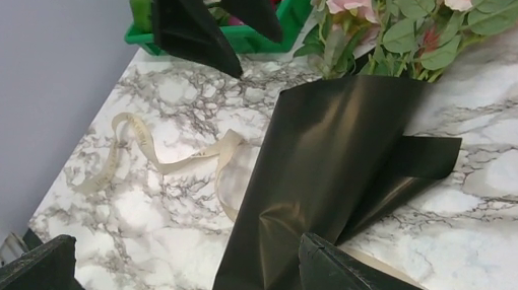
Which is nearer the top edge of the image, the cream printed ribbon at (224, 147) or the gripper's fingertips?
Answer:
the cream printed ribbon at (224, 147)
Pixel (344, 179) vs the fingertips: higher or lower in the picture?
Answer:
higher
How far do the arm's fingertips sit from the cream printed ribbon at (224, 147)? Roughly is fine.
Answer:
41 centimetres
